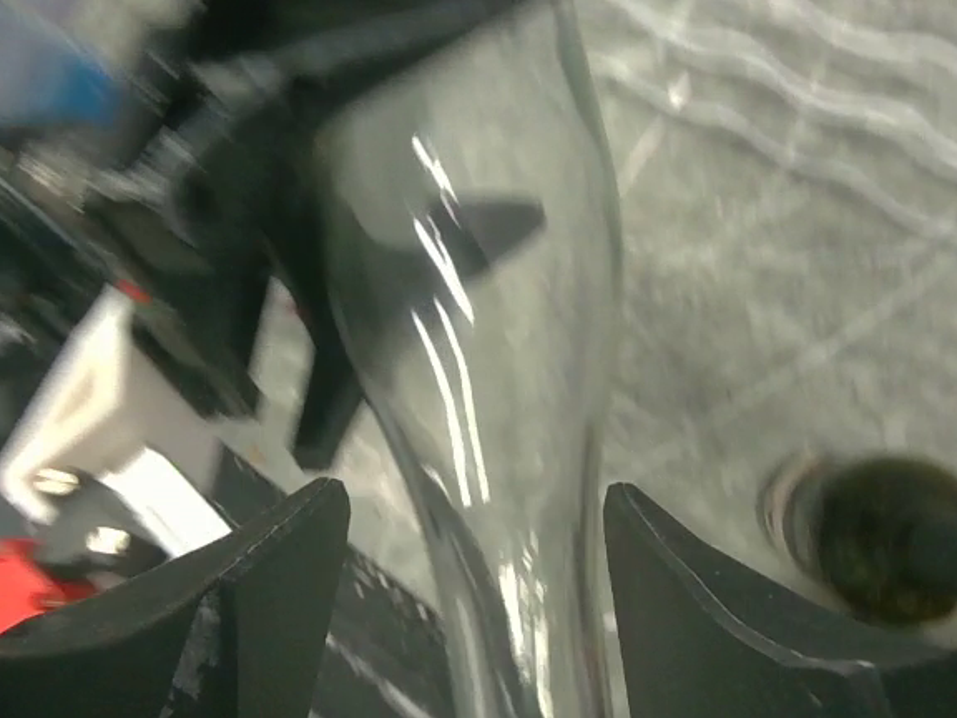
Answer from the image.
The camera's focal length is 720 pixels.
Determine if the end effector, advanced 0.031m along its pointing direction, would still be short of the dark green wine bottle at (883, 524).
Yes.
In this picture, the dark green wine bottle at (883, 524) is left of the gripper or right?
right
